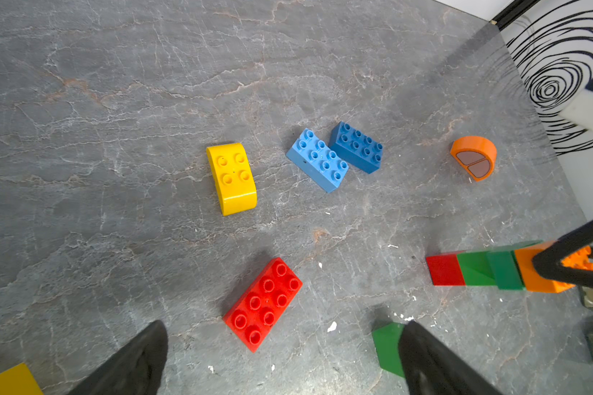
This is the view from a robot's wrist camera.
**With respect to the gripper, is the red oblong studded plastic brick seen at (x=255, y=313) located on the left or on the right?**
left

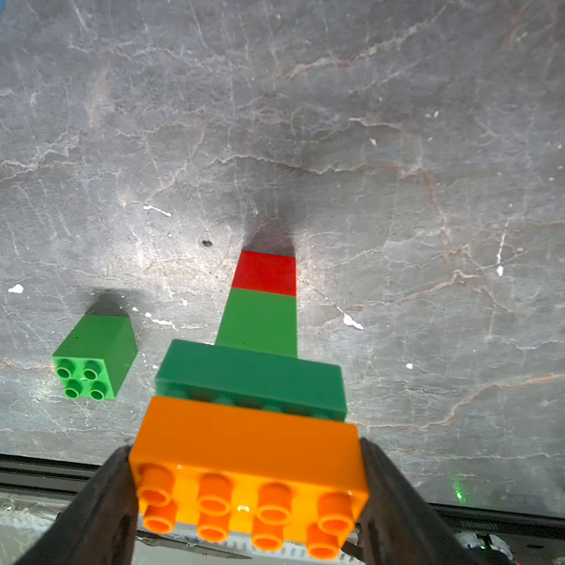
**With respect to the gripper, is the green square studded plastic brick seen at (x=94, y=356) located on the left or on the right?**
left

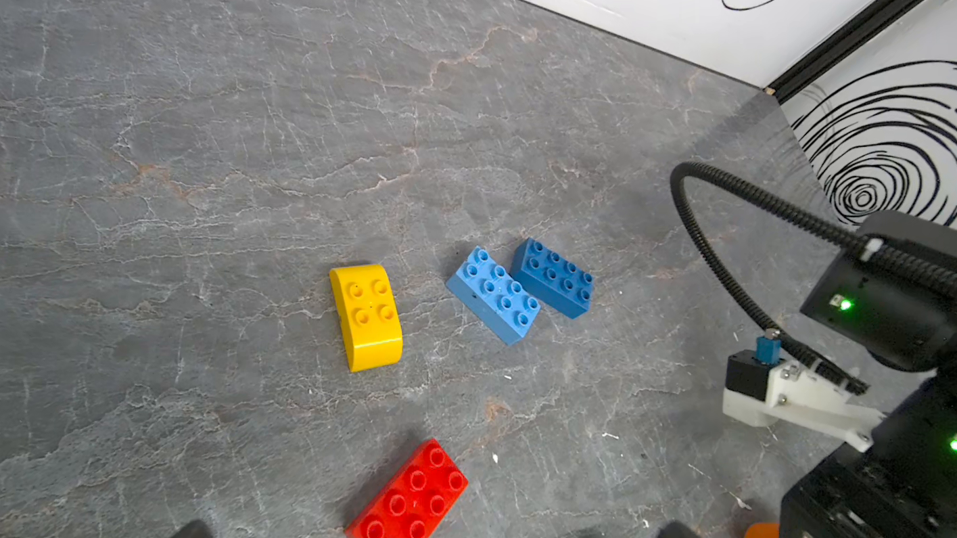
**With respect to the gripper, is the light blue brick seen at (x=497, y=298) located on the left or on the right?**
right

